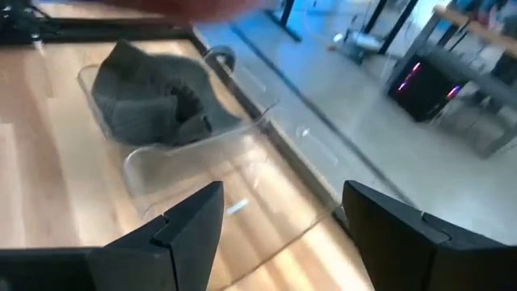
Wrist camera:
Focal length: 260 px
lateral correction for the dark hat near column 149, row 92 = left
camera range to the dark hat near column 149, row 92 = 38.3 centimeters
